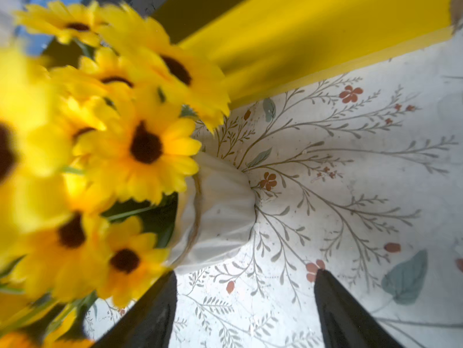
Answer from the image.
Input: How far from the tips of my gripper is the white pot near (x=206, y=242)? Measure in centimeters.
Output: 4.2 cm
